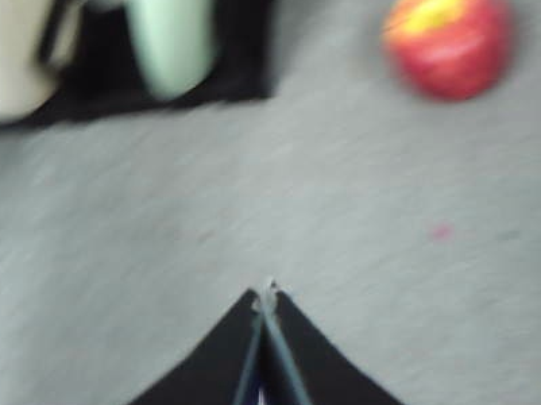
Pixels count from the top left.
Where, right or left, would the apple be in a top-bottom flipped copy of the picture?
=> right
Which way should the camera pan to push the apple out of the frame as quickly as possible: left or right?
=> left
